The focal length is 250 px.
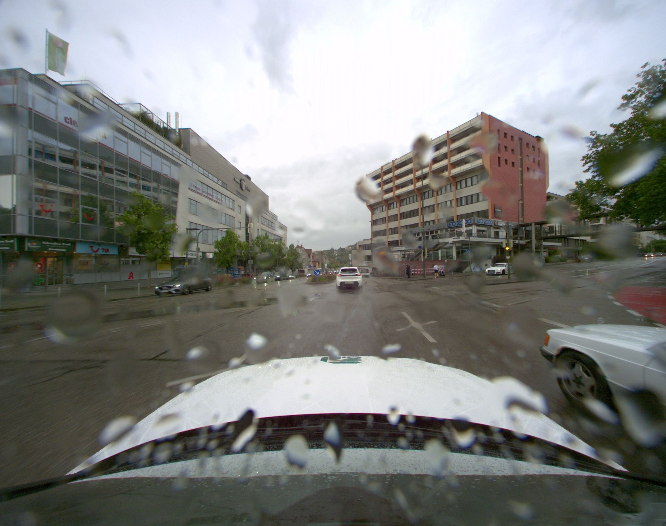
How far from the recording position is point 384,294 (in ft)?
40.7

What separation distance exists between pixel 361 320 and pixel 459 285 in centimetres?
1179

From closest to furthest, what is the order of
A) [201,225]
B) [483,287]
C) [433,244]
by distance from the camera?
[483,287] < [201,225] < [433,244]

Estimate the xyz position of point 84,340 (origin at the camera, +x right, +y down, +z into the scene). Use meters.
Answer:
(-5.72, 1.77, 5.62)

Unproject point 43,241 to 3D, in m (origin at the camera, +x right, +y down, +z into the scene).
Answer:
(-22.90, -1.53, 19.38)

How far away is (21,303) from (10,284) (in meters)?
10.9

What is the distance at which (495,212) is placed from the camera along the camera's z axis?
4861cm

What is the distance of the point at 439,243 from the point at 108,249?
45847 mm

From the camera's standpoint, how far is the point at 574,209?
65.4ft

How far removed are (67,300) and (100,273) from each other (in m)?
12.8

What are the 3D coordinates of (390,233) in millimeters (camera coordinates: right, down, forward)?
(15898, -8342, 74320)

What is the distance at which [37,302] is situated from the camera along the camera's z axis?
14500 millimetres

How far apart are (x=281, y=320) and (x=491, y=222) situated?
169ft

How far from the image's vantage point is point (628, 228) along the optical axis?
129ft

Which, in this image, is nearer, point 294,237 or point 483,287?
point 483,287

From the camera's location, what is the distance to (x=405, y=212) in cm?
6870

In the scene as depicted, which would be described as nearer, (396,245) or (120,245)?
(120,245)

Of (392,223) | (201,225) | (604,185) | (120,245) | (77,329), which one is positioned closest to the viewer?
(77,329)

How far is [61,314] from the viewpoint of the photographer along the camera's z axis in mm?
9521

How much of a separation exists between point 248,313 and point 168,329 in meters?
2.42

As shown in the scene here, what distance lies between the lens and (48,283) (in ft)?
69.4

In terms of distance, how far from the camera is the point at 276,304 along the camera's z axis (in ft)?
32.8

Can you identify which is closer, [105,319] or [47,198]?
[105,319]
